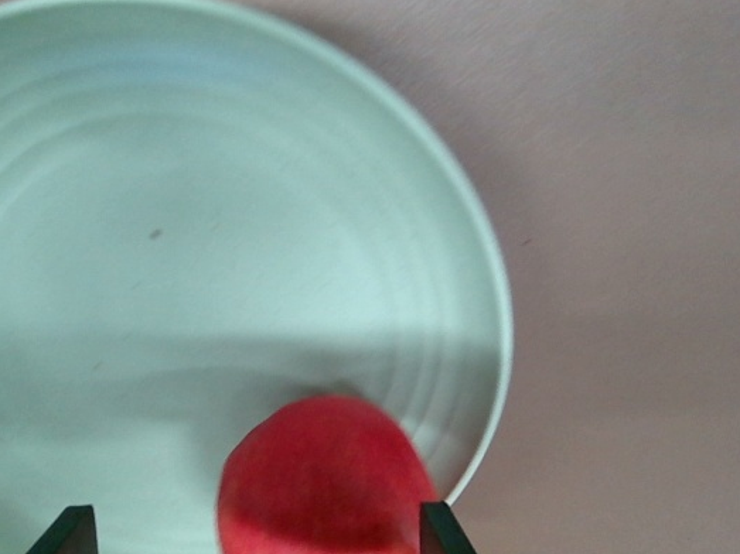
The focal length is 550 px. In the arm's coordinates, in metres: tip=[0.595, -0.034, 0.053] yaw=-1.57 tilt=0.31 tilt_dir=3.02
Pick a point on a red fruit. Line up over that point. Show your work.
Red fruit: pixel (327, 520)
Spot straight below the gripper: (259, 512)
Gap right in the image ~ 0.020 m
Gap up in the image ~ 0.001 m
Image right, in the arm's axes = (cos(yaw), sin(yaw)) = (cos(-1.57), sin(-1.57)) = (0.001, -1.000)
Image up, in the arm's axes = (-sin(yaw), cos(yaw)) = (1.000, 0.001)
Move = gap right * image right + gap up * image up = 0.020 * (0.001, -1.000) + 0.001 * (1.000, 0.001) = (0.001, -0.020) m
Target = tip + move = (0.595, -0.034) + (0.001, -0.020) = (0.596, -0.054) m
Length of the move = sqrt(0.001**2 + (-0.020)**2) = 0.02002 m
Lined up already (within 0.02 m)? 0.02002 >= 0.02, so no
